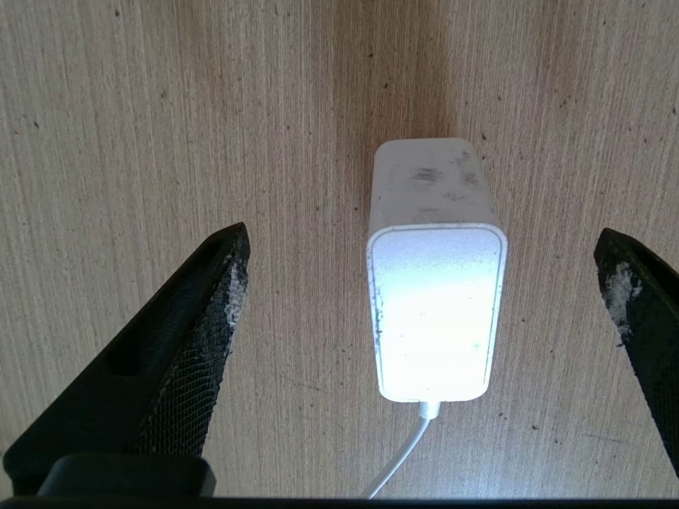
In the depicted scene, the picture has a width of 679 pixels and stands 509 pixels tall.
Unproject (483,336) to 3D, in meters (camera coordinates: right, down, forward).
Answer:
(0.029, 0.017, 0.091)

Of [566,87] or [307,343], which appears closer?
[566,87]

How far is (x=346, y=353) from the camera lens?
0.165 m

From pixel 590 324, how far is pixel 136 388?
0.472ft

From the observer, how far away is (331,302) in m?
0.159

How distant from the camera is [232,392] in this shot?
174 mm

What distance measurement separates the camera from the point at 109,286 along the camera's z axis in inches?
6.47

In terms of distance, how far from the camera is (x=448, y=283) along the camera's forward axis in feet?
0.278

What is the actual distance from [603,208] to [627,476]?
111mm

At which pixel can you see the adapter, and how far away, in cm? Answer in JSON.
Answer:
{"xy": [436, 310], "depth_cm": 8.8}

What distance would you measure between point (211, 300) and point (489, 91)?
0.099 meters

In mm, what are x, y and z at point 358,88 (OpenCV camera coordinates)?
(6, -49, 137)

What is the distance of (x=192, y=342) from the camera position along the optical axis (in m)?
0.082

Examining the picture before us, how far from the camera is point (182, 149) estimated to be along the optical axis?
0.483ft

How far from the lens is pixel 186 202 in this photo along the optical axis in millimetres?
153

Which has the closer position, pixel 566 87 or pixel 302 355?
pixel 566 87

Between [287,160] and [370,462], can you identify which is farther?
[370,462]

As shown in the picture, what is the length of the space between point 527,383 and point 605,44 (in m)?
0.114
